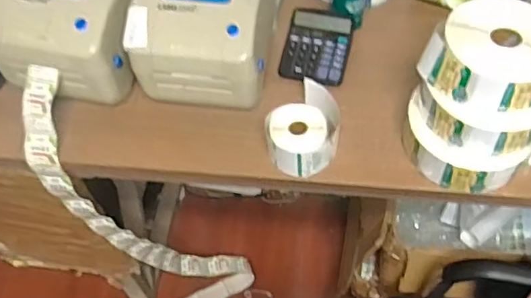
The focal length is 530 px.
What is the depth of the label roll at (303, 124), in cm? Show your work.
Edges: (305, 78), (305, 178)
Actual span ≈ 15.9 cm
Span in the image = 178 − 78 = 100 px
Distance = focal length × actual span ÷ span in the image = 530 × 15.9 ÷ 100 = 84.3 cm
